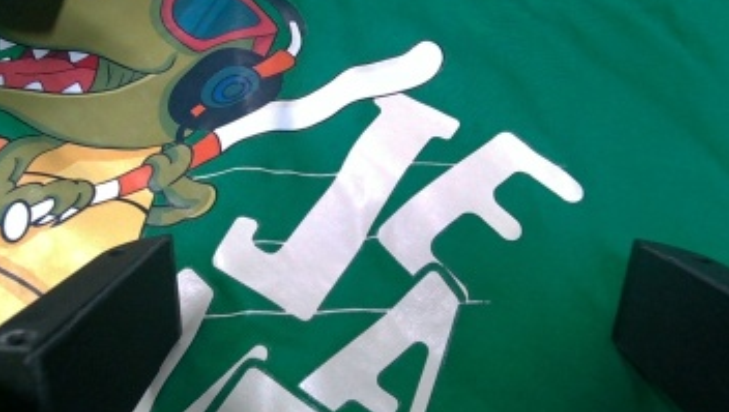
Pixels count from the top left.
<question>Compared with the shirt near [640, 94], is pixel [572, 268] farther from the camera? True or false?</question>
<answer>false</answer>
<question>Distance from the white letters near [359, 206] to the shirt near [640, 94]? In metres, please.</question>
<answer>0.086 metres</answer>
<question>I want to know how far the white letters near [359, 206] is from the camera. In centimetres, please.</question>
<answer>10.8 centimetres</answer>
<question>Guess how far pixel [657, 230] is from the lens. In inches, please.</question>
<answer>4.2 inches</answer>
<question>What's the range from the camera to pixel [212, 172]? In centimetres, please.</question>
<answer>11.2 centimetres</answer>
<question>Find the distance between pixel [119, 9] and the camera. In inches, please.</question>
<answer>5.5 inches</answer>
